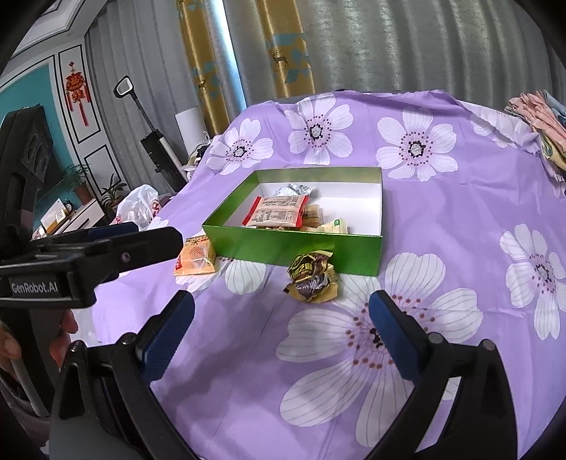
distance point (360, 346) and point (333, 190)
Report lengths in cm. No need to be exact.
31cm
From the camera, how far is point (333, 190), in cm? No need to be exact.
42cm
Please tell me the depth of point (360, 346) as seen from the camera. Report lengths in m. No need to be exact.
0.20m
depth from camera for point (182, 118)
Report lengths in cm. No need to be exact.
103cm
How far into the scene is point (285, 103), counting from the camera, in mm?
569mm
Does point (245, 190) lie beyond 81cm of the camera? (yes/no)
no
